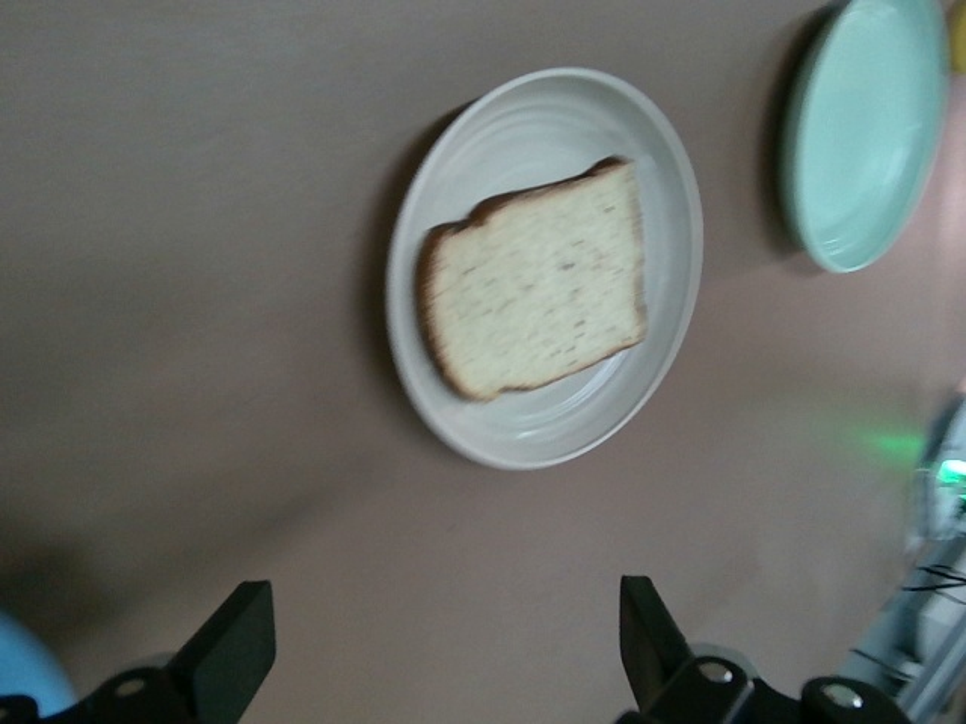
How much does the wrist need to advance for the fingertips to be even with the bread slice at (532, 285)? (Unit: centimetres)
Approx. 14 cm.
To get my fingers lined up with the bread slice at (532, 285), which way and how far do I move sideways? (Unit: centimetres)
3 cm right.
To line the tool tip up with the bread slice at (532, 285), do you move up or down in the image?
Up.
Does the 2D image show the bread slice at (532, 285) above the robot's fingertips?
Yes.
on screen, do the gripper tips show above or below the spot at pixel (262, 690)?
Above.
